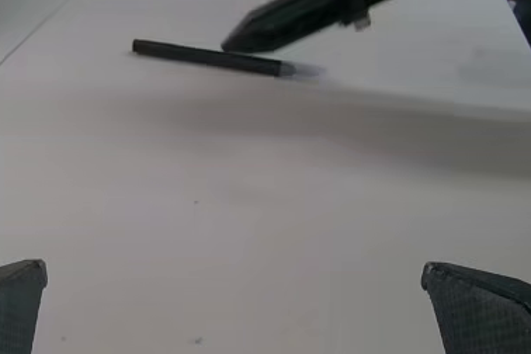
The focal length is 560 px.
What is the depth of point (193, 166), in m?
0.308
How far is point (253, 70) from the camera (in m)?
0.397
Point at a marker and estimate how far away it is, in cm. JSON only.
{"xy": [148, 48], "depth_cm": 41.8}
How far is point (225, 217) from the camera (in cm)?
27.5
